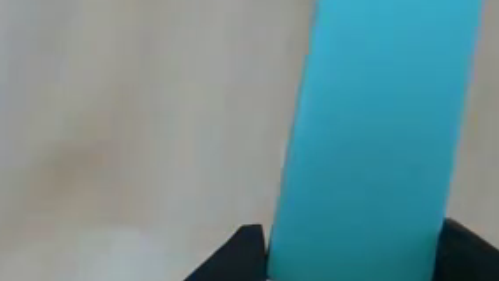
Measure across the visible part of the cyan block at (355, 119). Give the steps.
Actual span ≈ 2.8 cm
Edges: (297, 108), (456, 140)
Apparent span = √((456 − 297)² + (140 − 108)²) = 162 px
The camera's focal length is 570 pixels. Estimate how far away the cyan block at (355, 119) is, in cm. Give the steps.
Depth = focal length × actual span / apparent span = 570 × 2.8 / 162 = 9.9 cm
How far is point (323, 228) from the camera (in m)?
0.097
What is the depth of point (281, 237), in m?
0.097
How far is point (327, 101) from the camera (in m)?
0.098
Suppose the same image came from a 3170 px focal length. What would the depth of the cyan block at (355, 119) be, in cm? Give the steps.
Depth = focal length × actual span / apparent span = 3170 × 2.8 / 162 = 54.8 cm
